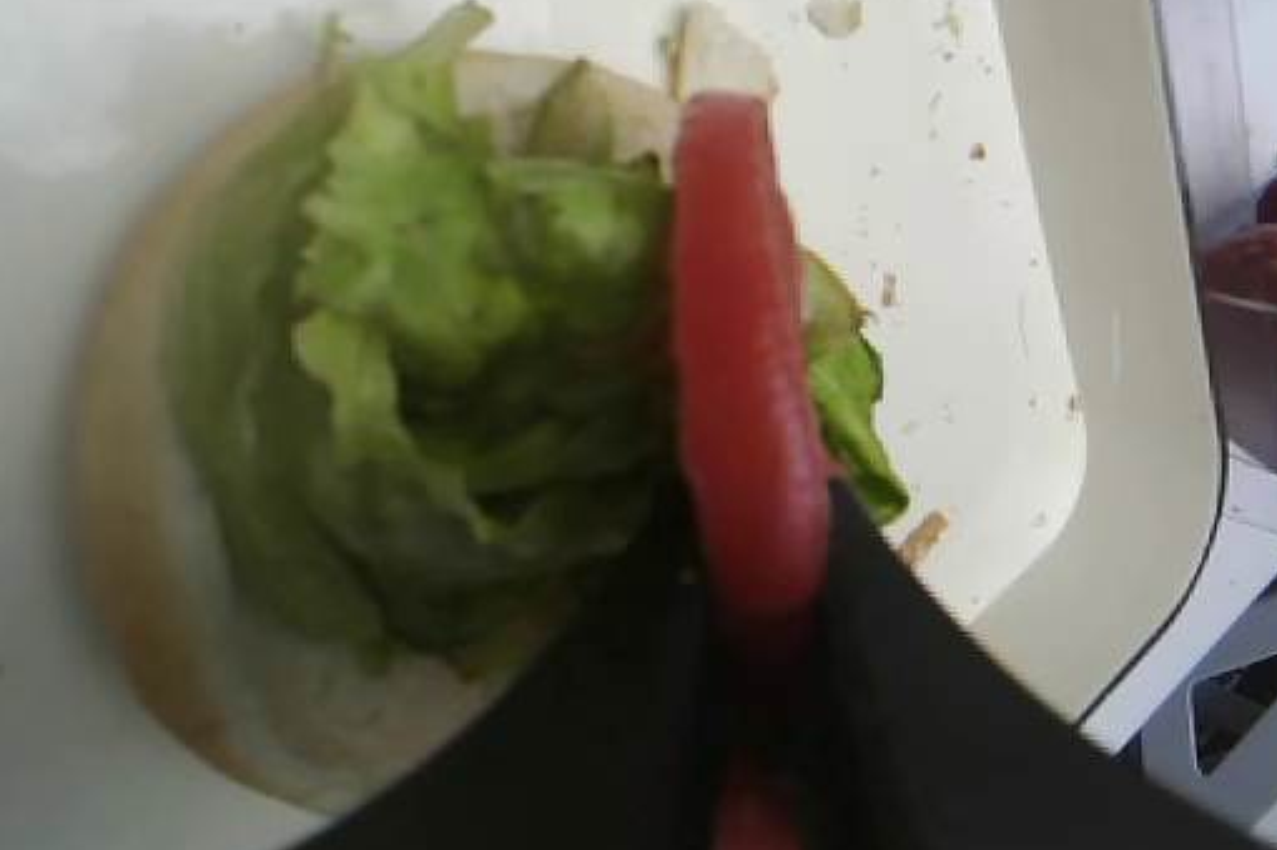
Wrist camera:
> I'd like to know the width of the tomato slice located at (756, 467). In cm, please.
1.0 cm
> How far is the tomato slice located at (756, 467) from where the picture was taken in cm?
9.6 cm
